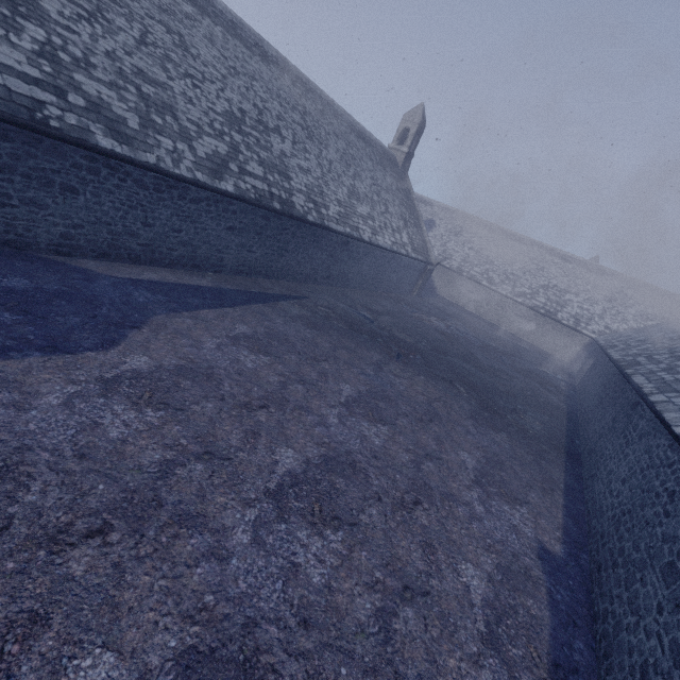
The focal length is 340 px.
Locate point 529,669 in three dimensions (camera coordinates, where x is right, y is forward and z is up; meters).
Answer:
(2.34, 4.20, -4.08)

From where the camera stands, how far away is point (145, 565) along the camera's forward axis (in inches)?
138

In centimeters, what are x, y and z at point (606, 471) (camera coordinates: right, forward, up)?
(677, 865, -334)

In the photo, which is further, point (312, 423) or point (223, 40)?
point (223, 40)

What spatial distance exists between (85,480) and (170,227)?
8.51m

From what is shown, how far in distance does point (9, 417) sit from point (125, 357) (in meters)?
2.08

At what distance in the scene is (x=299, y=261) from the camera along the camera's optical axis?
616 inches

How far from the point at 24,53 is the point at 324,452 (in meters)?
10.5

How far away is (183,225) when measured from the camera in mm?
10719

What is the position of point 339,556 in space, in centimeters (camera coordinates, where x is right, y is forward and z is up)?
(-1, 451, -287)

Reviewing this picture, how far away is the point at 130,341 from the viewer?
22.2 ft

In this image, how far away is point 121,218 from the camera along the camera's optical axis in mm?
9328

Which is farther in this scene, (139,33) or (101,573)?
(139,33)

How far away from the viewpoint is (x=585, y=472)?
32.7ft

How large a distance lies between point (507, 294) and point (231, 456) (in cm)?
3305

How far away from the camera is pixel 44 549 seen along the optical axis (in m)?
3.29

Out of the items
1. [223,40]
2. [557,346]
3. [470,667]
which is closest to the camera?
[470,667]

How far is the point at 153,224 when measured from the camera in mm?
10039

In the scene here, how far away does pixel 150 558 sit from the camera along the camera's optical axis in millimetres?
3592

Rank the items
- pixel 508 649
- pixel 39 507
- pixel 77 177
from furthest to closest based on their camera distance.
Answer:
pixel 77 177, pixel 508 649, pixel 39 507

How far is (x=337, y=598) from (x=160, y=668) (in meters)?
1.88

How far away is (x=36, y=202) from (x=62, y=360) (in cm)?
487

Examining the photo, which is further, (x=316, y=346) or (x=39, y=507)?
(x=316, y=346)
